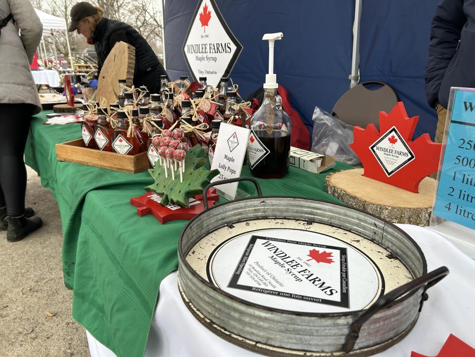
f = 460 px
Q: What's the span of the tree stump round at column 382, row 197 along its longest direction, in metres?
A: approx. 0.33 metres
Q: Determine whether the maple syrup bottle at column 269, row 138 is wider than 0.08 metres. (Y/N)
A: Y
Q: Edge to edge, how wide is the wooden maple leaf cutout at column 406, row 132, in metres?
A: approx. 0.28 metres
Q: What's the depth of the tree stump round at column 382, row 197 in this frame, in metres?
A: approx. 1.37 metres
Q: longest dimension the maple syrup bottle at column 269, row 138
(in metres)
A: approx. 0.29 metres
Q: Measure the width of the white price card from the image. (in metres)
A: approx. 0.09 metres
